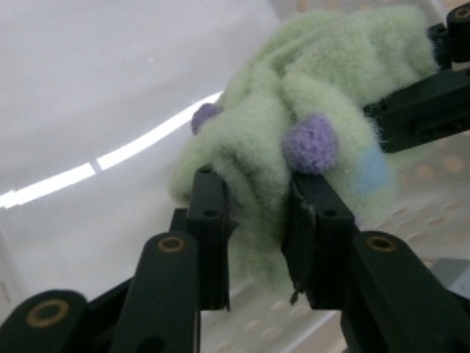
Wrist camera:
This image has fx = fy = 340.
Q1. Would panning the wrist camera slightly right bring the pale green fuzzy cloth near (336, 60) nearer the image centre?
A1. Yes.

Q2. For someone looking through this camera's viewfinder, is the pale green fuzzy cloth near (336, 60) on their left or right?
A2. Right.

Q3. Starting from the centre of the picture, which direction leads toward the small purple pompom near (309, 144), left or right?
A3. Right.

